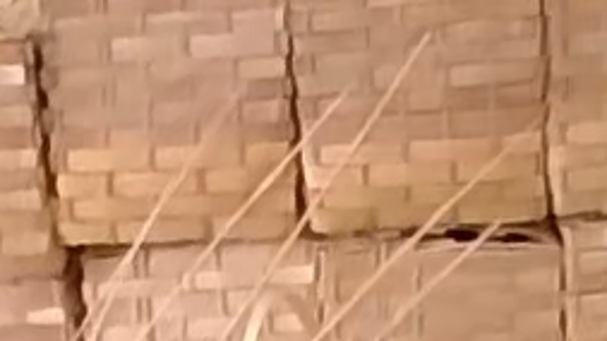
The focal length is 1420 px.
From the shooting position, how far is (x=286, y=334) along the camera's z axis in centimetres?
111.7

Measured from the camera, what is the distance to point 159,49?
1.063 m

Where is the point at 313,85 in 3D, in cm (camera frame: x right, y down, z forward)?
(0.7, -6.4, 105.9)

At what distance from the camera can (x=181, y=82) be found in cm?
106.3

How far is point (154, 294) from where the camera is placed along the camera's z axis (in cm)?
114.5

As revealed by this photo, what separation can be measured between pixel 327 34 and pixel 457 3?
99 mm

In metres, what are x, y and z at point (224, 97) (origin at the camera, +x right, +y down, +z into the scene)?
(-0.059, -0.055, 1.065)

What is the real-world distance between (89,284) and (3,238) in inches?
3.01

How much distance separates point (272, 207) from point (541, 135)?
0.214 metres

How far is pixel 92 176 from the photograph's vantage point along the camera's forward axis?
3.604ft

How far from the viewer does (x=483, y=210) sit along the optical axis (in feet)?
3.535

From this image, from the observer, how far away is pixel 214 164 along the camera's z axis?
1091 millimetres

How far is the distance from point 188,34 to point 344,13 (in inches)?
4.64

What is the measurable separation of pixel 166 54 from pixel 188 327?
0.235 meters

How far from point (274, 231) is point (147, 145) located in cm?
12.0

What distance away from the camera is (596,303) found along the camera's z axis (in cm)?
109.5

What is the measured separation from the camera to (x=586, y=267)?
1085 mm

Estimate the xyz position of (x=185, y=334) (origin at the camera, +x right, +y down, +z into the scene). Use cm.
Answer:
(-9.5, 13.3, 116.4)
